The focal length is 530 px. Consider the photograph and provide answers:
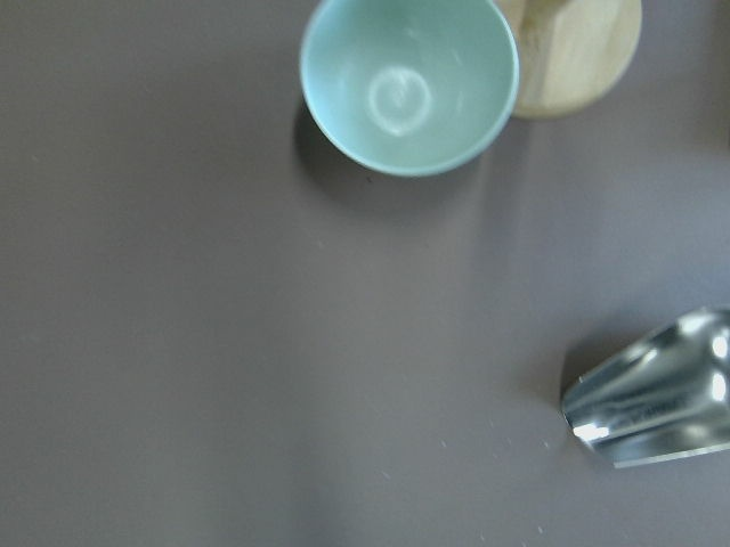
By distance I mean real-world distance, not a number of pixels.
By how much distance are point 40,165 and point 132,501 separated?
0.244 m

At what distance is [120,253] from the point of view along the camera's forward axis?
0.369 m

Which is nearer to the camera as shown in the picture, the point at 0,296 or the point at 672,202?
the point at 0,296

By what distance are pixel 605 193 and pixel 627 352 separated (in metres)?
0.116

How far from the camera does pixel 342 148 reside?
1.052 feet

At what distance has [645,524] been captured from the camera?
0.387m

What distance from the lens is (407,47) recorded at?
36.8 cm

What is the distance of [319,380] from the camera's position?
1.233ft

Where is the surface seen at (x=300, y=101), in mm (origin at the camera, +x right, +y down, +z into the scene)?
(-47, -121, 376)

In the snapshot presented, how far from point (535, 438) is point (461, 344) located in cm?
8.7

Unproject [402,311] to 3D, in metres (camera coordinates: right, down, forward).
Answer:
(0.026, 0.029, 0.379)

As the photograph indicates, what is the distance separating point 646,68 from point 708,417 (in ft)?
0.831

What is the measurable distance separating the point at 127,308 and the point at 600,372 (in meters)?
0.330

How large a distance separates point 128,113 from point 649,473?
1.499ft

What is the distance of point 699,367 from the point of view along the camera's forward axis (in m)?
0.360

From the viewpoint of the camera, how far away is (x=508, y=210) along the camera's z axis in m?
0.383

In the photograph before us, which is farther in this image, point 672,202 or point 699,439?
point 672,202

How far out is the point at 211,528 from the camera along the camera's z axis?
1.220 feet

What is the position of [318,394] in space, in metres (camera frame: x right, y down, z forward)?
(-0.034, 0.088, 0.376)

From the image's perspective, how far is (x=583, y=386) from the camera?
0.364 meters
